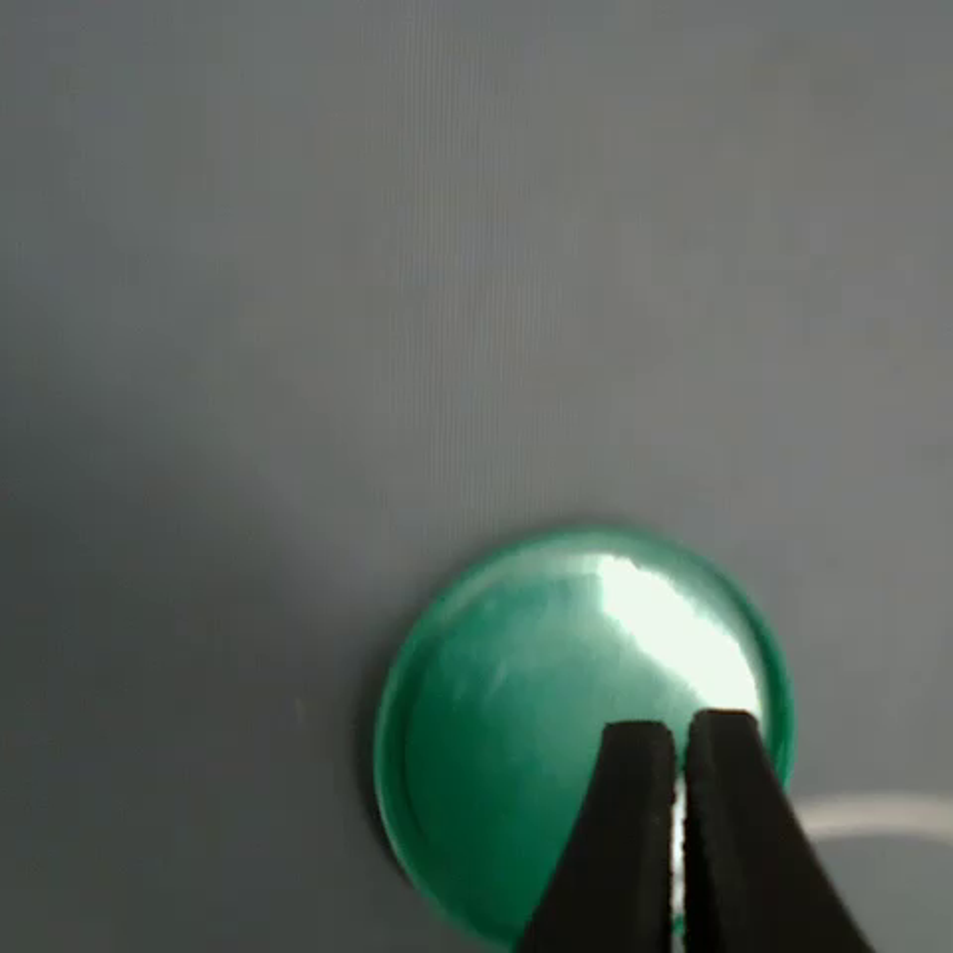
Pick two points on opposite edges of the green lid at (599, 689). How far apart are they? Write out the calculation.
True span: about 8.5 cm
Endpoints: (384, 818), (747, 602)
Span in the image = sqrt((747 - 384)^2 + (818 - 602)^2) = 422 px
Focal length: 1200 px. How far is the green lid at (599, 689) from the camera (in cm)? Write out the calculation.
Distance = focal length * true span / span in the image = 1200 * 8.5 / 422 = 24.2 cm
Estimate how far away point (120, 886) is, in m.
0.237
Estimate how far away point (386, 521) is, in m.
0.241
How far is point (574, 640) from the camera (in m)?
0.247
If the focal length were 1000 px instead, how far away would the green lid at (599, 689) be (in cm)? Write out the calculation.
Distance = focal length * true span / span in the image = 1000 * 8.5 / 422 = 20.1 cm
